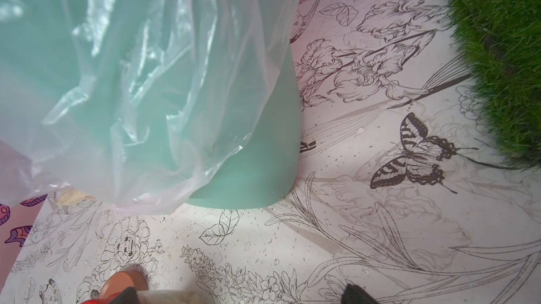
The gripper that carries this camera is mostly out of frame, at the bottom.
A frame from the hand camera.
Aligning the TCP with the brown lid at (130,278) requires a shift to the left.
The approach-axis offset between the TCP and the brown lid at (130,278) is 14.2 cm.
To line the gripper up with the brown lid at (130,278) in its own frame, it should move 15.6 cm to the left and 16.0 cm down.
